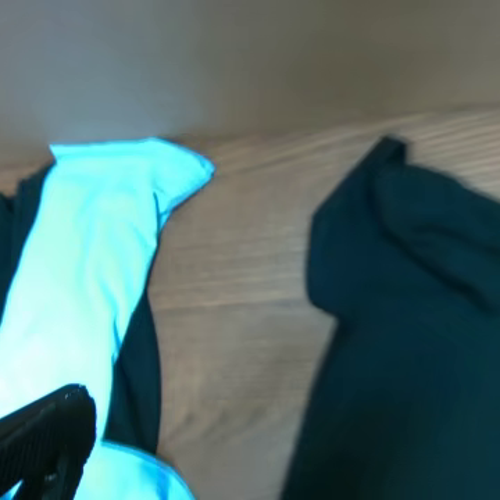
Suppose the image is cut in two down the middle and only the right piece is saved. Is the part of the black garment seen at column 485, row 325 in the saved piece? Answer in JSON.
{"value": "yes"}

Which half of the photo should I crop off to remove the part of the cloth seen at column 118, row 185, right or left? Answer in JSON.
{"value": "left"}

